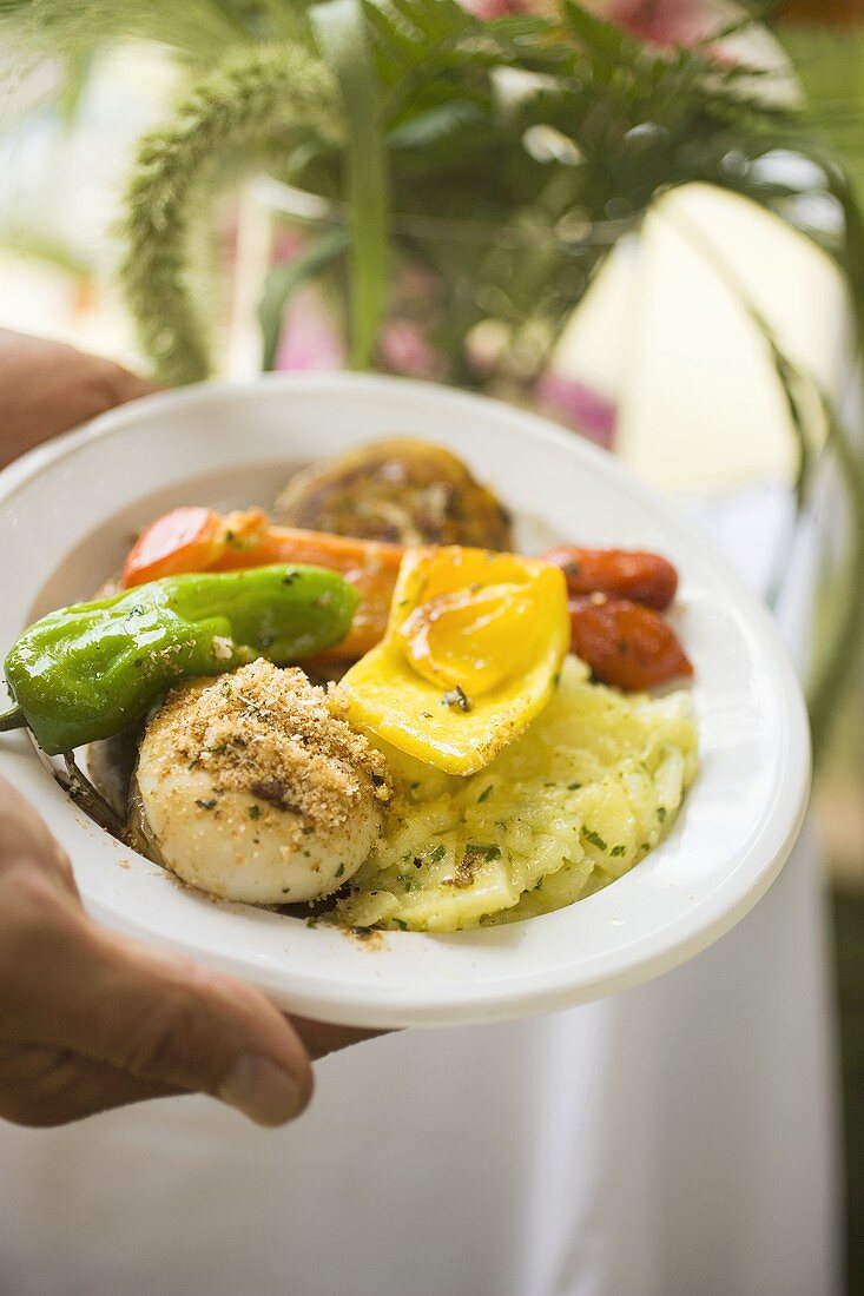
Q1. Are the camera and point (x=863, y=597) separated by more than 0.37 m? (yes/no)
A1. Yes

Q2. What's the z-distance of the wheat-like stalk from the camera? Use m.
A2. 0.637

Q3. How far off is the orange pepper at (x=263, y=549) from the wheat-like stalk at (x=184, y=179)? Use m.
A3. 0.151

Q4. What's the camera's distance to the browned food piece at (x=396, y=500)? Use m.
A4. 0.634

